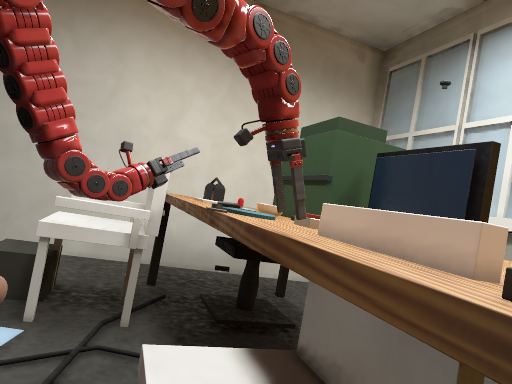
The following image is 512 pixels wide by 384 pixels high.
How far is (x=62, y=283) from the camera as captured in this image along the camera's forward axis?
8.599ft

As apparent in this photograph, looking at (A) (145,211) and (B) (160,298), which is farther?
(B) (160,298)

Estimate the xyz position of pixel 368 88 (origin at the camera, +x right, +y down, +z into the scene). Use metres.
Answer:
(1.427, -1.312, 4.599)

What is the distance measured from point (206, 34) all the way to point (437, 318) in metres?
0.48

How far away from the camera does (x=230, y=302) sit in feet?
8.90

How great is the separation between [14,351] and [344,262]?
1.72m

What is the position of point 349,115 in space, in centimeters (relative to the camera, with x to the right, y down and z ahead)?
(116.5, -95.3, 451.7)

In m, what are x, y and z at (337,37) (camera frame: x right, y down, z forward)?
(0.994, -1.885, 4.425)

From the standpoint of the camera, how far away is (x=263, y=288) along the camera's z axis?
363.5cm

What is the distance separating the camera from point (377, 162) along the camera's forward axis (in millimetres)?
1734

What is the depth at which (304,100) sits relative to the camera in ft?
14.11

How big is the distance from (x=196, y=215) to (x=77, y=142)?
2.172 ft

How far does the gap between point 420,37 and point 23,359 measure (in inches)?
178.15

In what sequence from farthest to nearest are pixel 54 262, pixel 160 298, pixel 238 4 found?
pixel 160 298 > pixel 54 262 > pixel 238 4

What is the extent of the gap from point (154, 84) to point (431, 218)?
3.62 m

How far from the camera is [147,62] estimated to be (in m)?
3.69

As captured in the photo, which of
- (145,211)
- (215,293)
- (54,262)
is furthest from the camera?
(215,293)

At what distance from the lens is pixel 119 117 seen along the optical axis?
11.870ft

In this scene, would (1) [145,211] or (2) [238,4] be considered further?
(1) [145,211]

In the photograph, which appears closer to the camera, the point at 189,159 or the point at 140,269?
the point at 140,269

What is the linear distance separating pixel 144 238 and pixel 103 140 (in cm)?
191.5

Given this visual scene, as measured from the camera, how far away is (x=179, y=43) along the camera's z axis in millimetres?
3792

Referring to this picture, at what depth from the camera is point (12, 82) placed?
2.206 feet
